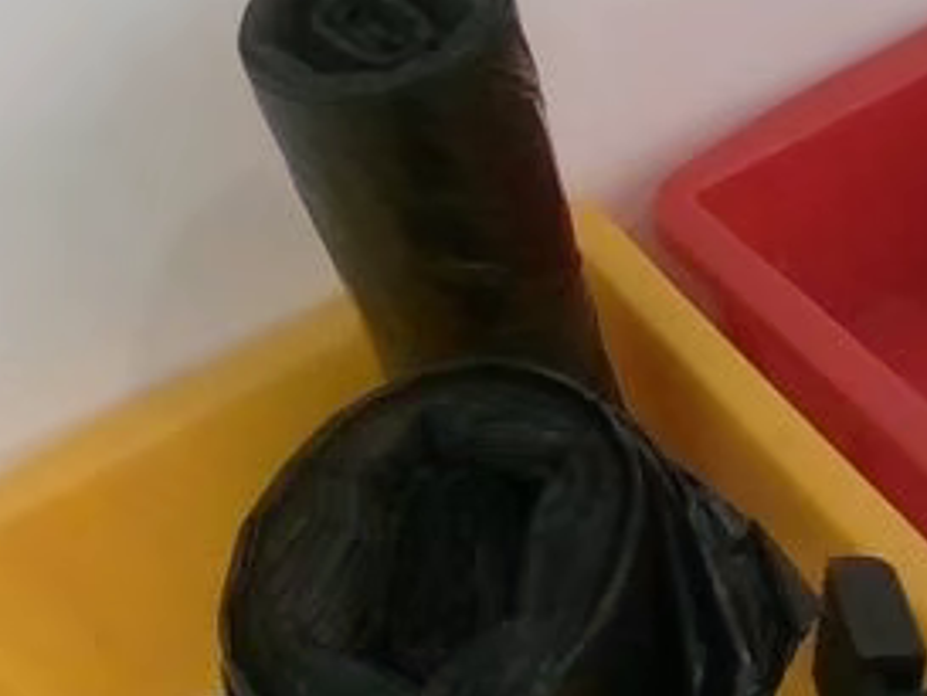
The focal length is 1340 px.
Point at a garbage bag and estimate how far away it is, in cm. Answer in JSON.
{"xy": [511, 639], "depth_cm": 13.3}
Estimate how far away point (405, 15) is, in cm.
19.9
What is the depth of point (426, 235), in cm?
20.7
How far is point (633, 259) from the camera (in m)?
0.292
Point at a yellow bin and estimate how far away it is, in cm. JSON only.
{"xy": [49, 602], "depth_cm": 29.3}
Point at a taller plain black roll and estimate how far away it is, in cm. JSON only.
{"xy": [388, 69], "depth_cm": 19.2}
